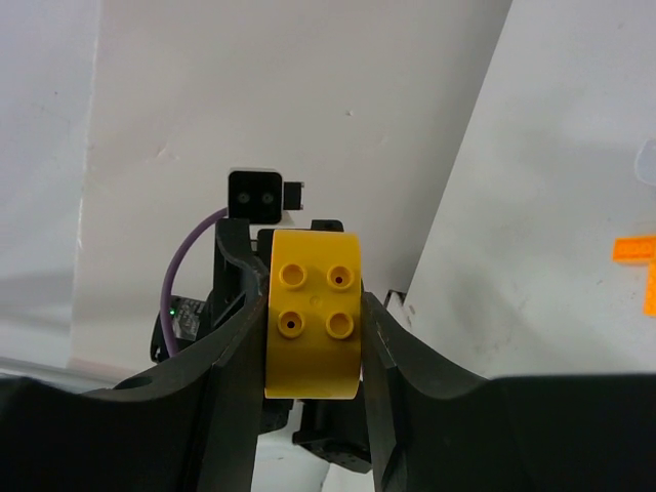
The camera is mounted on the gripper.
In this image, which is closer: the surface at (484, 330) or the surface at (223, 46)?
I'd say the surface at (484, 330).
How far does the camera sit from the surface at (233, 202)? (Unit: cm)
The surface at (233, 202) sits about 30.9 cm away.
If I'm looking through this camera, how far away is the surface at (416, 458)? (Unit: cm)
Its depth is about 6.0 cm.
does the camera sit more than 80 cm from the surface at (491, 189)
No
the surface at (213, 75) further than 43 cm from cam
Yes
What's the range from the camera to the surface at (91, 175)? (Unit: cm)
Approximately 63.6 cm.
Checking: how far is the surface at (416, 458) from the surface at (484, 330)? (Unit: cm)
Best guess: 38.1 cm.
